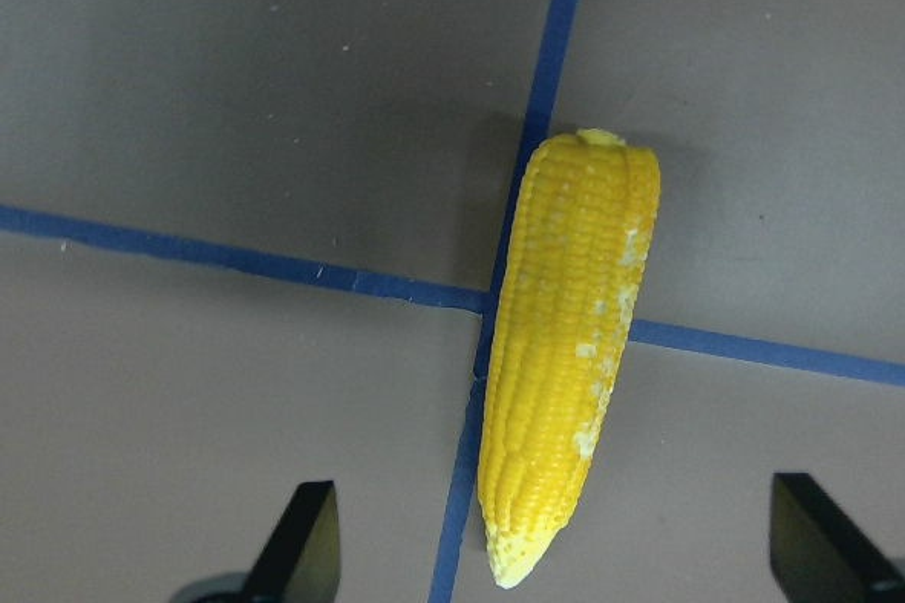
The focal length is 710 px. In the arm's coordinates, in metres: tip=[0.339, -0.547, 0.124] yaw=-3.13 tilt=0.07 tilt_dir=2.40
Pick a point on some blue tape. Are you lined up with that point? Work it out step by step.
Blue tape: at (22, 221)
Where the gripper would land: (518, 360)
Gap right in the image ≈ -0.189 m
Gap up in the image ≈ 0.049 m
Image right, in the arm's axes = (cos(yaw), sin(yaw)) = (cos(-3.13), sin(-3.13)) = (-1.000, -0.012)
Image up, in the arm's axes = (-sin(yaw), cos(yaw)) = (0.012, -1.000)
Move = gap right × image right + gap up × image up = -0.189 × (-1.000, -0.012) + 0.049 × (0.012, -1.000) = (0.190, -0.047) m
Target = tip + move = (0.339, -0.547) + (0.190, -0.047) = (0.529, -0.594) m
Distance to move = √(0.190² + (-0.047)²) = 0.196 m
Lined up (within 0.02 m)? 0.196 ≥ 0.02, so no
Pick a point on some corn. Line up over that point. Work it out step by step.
Corn: at (590, 189)
Where the gripper would land: (518, 360)
Gap right in the image ≈ 0.025 m
Gap up in the image ≈ 0.061 m
Image right, in the arm's axes = (cos(yaw), sin(yaw)) = (cos(-3.13), sin(-3.13)) = (-1.000, -0.012)
Image up, in the arm's axes = (-sin(yaw), cos(yaw)) = (0.012, -1.000)
Move = gap right × image right + gap up × image up = 0.025 × (-1.000, -0.012) + 0.061 × (0.012, -1.000) = (-0.024, -0.061) m
Target = tip + move = (0.339, -0.547) + (-0.024, -0.061) = (0.315, -0.608) m
Distance to move = √((-0.024)² + (-0.061)²) = 0.066 m
Lined up to begin with (within 0.02 m)? 0.066 ≥ 0.02, so no
